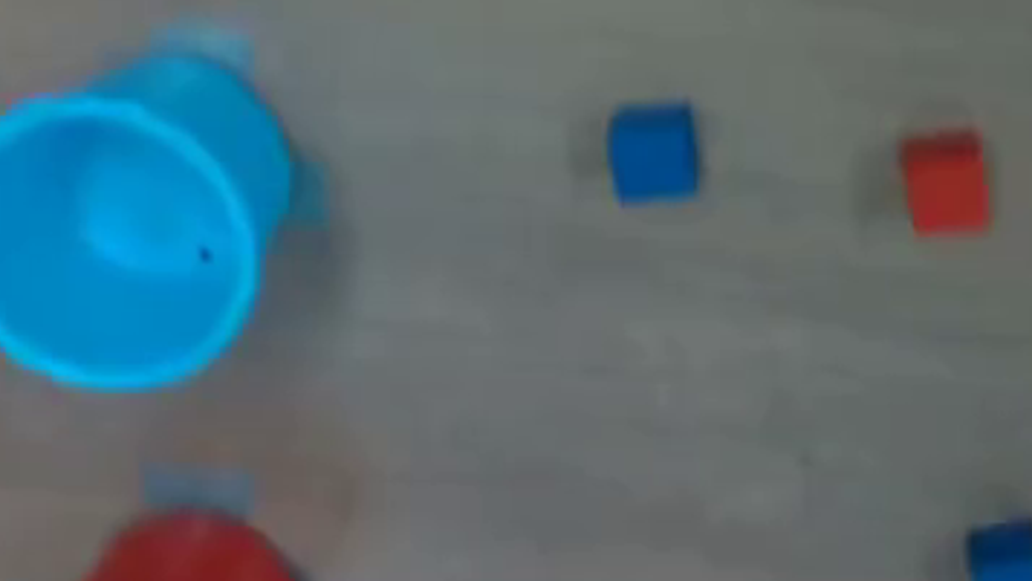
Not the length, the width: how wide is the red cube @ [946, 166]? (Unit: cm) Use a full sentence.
Width-wise, the red cube @ [946, 166] comes in at 2.6 cm.
